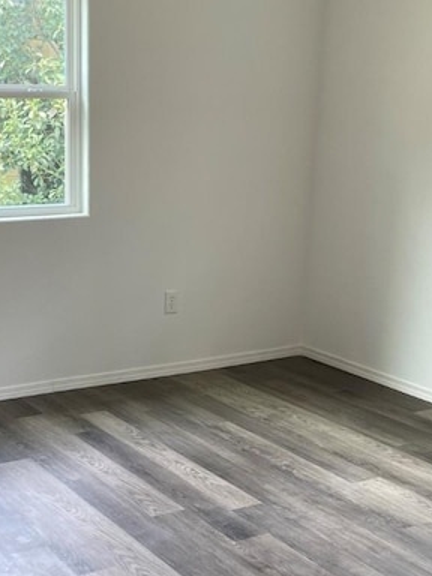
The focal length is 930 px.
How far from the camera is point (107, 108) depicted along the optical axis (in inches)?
177

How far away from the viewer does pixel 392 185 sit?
4.89 metres

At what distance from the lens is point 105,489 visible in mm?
3437

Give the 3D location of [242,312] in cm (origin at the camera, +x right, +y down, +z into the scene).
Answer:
(14, 14, 525)

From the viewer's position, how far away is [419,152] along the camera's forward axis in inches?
186

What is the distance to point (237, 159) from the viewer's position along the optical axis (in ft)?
16.5

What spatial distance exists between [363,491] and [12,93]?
2337mm

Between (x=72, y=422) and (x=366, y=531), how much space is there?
1.53 metres

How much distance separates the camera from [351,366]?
17.1 ft

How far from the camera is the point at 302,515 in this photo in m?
3.34

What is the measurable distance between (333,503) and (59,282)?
1.81m

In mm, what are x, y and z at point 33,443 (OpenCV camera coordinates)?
(-779, 664, 3888)

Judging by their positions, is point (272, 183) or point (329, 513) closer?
point (329, 513)

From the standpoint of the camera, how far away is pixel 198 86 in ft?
15.7

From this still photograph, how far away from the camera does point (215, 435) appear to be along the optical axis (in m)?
4.10

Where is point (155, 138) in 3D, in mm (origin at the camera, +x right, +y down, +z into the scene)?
(-309, -746, 4698)

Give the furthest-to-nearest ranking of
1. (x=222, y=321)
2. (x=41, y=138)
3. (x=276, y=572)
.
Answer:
(x=222, y=321) → (x=41, y=138) → (x=276, y=572)

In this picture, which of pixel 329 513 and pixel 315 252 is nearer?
pixel 329 513

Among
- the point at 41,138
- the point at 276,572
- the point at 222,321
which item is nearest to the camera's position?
the point at 276,572

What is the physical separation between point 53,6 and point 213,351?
2011 mm

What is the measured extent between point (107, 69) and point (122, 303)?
45.7 inches

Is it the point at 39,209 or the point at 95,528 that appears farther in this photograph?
the point at 39,209

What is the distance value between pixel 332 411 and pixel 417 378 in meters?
0.57
